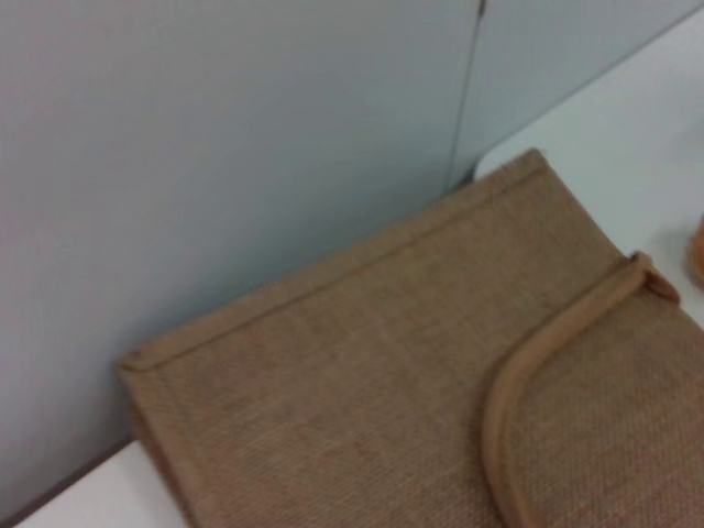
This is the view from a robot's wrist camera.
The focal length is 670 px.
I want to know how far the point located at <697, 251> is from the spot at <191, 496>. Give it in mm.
It comes to 300 millimeters.

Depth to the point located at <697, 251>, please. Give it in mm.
About 381 millimeters from the camera.

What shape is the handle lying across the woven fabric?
It is a long, rounded tube bent into a curve.

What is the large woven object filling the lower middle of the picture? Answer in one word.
Bag

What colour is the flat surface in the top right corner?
The surface is white.

